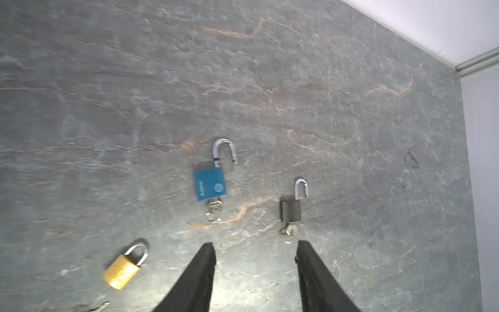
With image x growing to the right, if the target is the blue padlock at <210, 182> and the gripper is at the dark padlock at <290, 206>, is the error (target x minus gripper x) negative or positive?
=> negative
If a loop walks image rows from top to bottom, which of the brass padlock at <120, 272> or the blue padlock at <210, 182> does it hit last?
=> the brass padlock
In pixel coordinates with the origin at the top-left and y increasing downward, which has the larger y value: the brass padlock at <120, 272> or the blue padlock at <210, 182>?
=> the brass padlock
Camera's view: is rightward or leftward the way to push the blue padlock at <210, 182> so it ends up touching the dark padlock at <290, 206>?
=> rightward
Suppose a sheet of paper hides the photo's left half. Would most of the brass padlock at <120, 272> be hidden?
=> yes
